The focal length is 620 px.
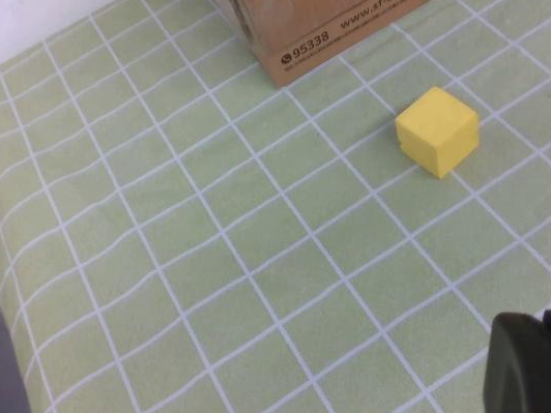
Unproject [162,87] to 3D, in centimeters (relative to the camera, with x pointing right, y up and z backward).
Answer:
(-9.3, 9.8, -51.5)

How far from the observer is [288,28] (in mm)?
431

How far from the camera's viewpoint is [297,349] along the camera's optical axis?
368mm

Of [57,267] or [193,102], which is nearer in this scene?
[57,267]

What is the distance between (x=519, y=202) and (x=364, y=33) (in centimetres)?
18.0

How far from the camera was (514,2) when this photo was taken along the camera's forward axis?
46.1cm

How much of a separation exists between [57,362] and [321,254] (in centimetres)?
18.2

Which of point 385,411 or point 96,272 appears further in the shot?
point 96,272

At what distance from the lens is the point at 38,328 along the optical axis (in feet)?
1.391

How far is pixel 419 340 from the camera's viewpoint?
0.352 metres

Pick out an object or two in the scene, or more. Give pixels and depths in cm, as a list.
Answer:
- yellow cube (437, 130): 37.8 cm

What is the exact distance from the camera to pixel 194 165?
0.463 metres

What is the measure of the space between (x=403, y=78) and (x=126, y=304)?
25.0 centimetres

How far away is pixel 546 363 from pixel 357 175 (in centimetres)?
33.3

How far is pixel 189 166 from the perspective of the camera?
0.463 metres

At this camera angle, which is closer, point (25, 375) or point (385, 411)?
point (385, 411)

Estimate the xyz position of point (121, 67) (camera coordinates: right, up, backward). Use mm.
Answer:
(-132, 119, -541)

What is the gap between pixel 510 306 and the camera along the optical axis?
0.348 m
